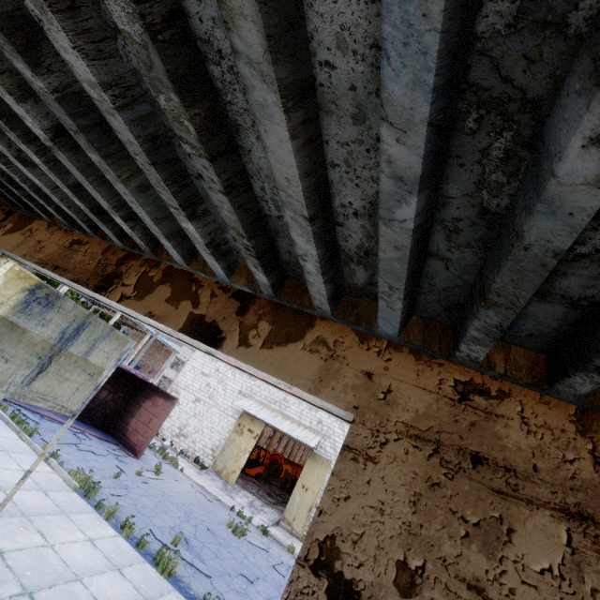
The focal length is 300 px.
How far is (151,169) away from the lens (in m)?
1.87

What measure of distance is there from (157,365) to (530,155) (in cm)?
5426

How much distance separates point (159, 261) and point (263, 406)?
19443 millimetres

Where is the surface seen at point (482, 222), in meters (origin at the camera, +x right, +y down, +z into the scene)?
(0.79, -0.33, 1.30)

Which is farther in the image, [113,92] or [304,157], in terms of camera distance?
[113,92]

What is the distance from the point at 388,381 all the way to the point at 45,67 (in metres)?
2.78

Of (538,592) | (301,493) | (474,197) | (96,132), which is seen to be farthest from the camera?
(301,493)

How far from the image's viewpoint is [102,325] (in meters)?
5.91

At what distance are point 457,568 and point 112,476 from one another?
1254cm

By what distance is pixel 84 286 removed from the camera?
332cm

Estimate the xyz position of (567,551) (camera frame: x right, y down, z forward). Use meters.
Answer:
(1.32, 1.24, 1.48)

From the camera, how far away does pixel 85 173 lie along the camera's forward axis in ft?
8.01

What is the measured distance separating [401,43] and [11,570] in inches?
324

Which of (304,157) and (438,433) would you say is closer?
(304,157)

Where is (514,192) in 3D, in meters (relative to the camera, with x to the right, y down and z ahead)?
(0.81, -0.41, 1.14)

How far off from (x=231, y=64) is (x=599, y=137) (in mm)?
1290

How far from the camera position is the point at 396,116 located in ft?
3.14

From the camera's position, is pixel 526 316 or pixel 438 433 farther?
pixel 438 433

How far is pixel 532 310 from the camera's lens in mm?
1574

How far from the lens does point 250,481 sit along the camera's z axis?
23.0m

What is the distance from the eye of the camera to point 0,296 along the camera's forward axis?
452 centimetres

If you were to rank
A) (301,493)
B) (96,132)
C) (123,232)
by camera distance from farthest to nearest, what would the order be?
(301,493) > (123,232) > (96,132)

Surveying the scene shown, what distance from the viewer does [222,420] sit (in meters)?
21.3
